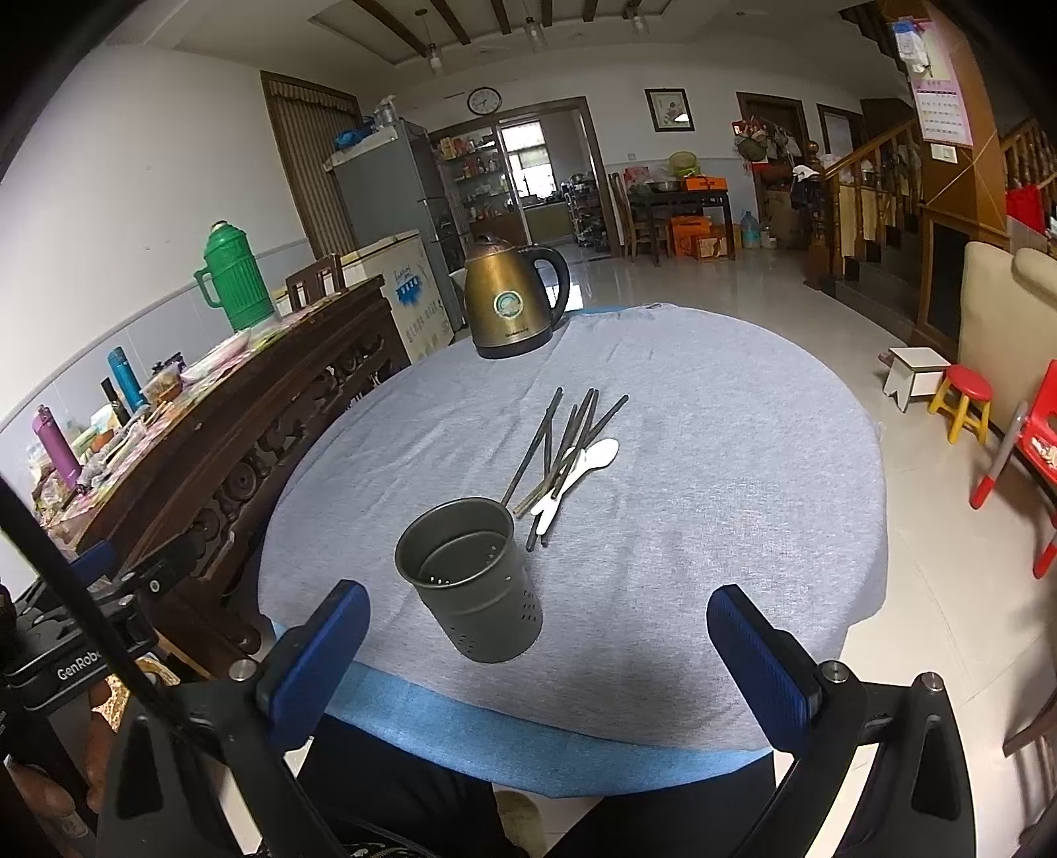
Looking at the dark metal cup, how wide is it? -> About 0.068 metres.
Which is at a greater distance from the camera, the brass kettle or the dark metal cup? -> The brass kettle.
